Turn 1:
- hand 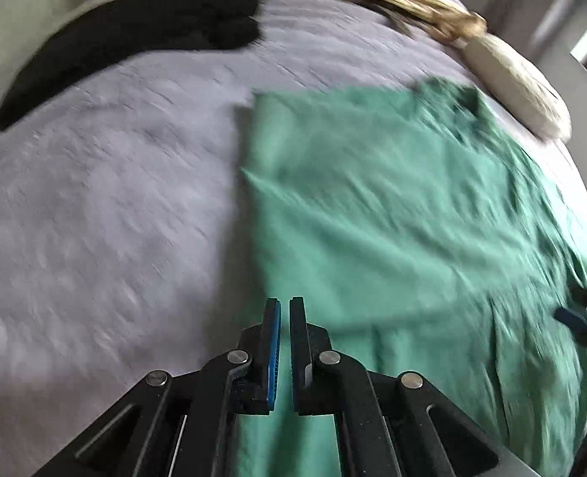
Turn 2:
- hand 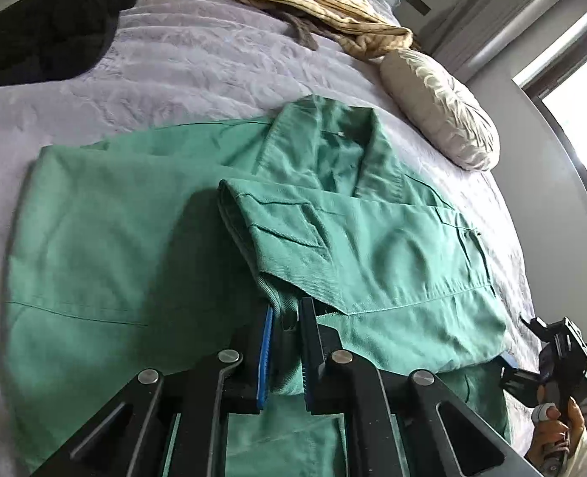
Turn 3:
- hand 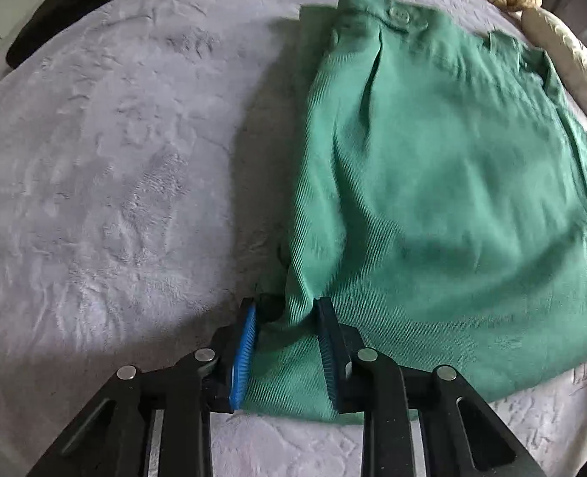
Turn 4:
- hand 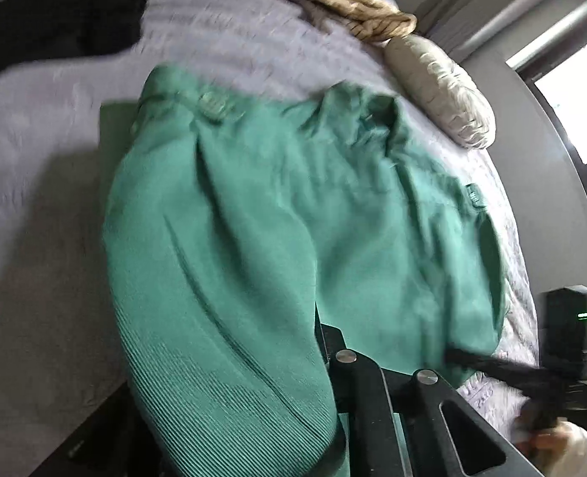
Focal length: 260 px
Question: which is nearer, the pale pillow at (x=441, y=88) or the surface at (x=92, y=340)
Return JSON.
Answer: {"result": "surface at (x=92, y=340)"}

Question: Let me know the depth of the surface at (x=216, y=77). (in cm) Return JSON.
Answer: {"result_cm": 23.2}

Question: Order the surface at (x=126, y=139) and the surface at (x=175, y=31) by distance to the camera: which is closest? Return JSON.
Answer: {"result": "surface at (x=126, y=139)"}

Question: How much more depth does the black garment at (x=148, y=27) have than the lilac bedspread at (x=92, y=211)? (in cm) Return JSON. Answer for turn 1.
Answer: {"result_cm": 5.1}

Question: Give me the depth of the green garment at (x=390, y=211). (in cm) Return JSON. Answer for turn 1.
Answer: {"result_cm": 19.5}

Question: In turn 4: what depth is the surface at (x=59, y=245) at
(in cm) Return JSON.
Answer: {"result_cm": 12.8}

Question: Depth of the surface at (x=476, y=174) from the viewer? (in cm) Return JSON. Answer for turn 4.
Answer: {"result_cm": 55.1}

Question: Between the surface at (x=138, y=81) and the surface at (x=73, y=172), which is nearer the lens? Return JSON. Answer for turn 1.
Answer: {"result": "surface at (x=73, y=172)"}

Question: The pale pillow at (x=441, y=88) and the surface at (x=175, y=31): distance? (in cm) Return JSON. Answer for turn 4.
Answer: {"result_cm": 52.8}

